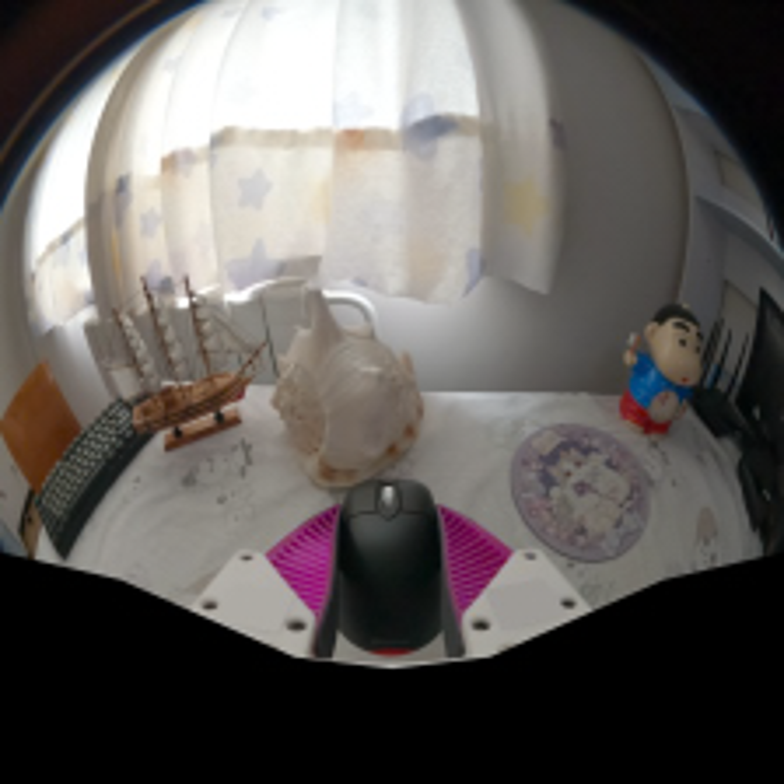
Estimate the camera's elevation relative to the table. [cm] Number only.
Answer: 28.7
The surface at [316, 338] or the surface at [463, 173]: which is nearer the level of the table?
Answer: surface at [316, 338]
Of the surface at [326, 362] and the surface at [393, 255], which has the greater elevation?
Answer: surface at [393, 255]
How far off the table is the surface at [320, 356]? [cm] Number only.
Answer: 12.4
